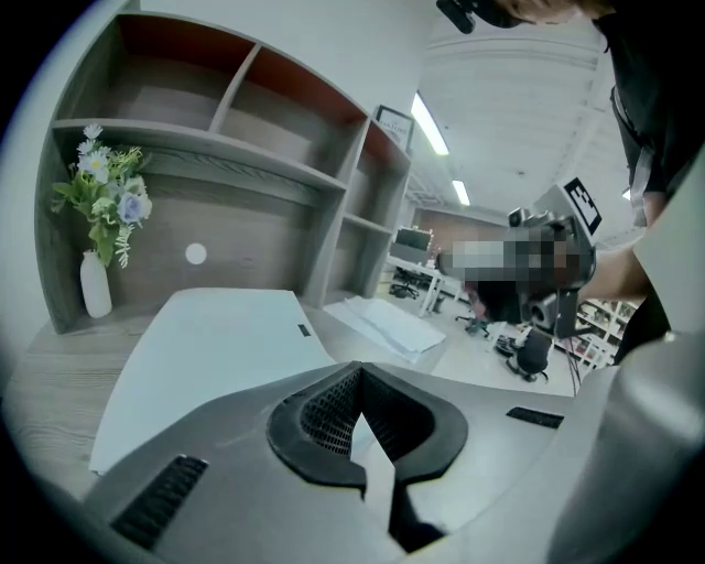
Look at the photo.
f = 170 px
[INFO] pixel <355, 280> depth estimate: 70.2 cm
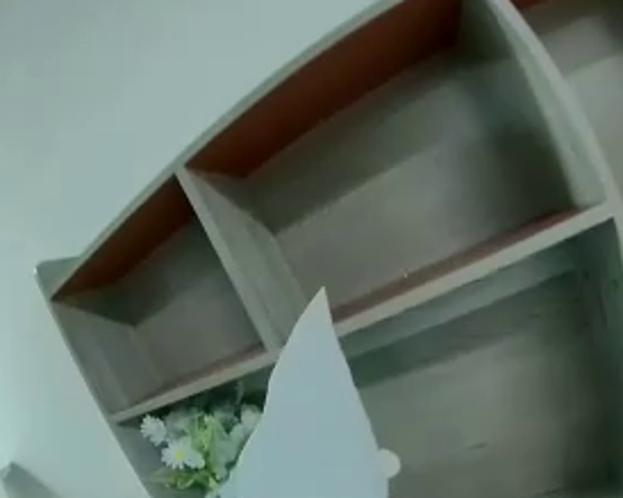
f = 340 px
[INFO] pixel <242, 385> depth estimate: 44.0 cm
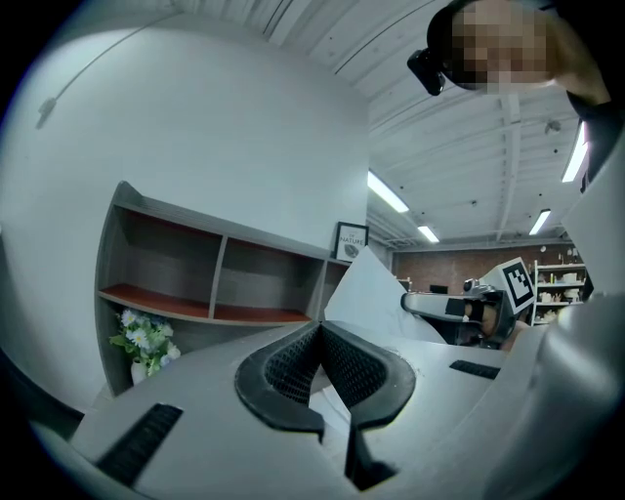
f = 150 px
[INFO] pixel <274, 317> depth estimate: 41.3 cm
